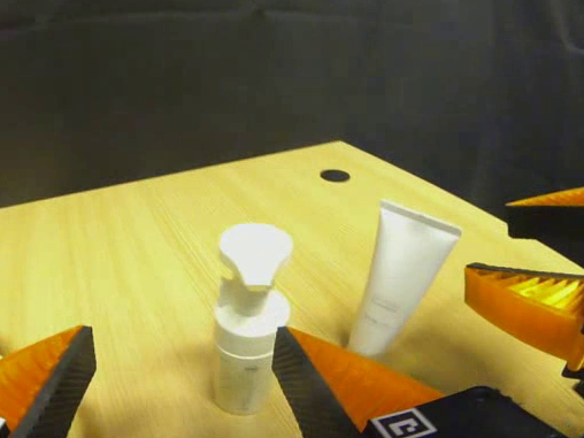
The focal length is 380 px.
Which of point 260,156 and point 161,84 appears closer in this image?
point 161,84

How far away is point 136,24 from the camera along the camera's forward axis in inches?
17.57

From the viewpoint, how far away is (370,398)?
0.325ft

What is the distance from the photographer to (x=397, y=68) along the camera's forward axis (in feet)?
2.747

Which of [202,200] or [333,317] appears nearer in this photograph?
[333,317]

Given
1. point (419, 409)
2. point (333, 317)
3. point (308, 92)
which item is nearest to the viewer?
point (419, 409)

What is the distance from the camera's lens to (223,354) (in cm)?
21.1

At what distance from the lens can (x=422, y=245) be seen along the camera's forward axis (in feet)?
0.831

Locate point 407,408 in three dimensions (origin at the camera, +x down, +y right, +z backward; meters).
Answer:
(0.062, 0.038, -0.092)

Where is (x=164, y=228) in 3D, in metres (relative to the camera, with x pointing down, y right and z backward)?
(0.017, -0.180, -0.502)

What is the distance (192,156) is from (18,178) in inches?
12.80

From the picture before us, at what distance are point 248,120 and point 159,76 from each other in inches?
8.33

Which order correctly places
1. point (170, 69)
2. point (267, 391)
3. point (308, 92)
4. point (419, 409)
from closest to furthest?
point (419, 409)
point (267, 391)
point (170, 69)
point (308, 92)

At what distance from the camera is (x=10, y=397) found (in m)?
0.070

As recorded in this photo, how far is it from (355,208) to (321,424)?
0.513m

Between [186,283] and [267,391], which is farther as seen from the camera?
[186,283]

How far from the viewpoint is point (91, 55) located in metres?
0.437

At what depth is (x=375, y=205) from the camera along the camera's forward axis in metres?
0.606

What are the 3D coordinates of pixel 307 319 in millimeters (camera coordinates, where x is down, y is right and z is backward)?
(119, 21, -378)

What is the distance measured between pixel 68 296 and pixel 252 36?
0.554 metres

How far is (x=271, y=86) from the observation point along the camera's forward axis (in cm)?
66.9

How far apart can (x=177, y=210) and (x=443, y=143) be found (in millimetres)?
828

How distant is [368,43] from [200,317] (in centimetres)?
73.3
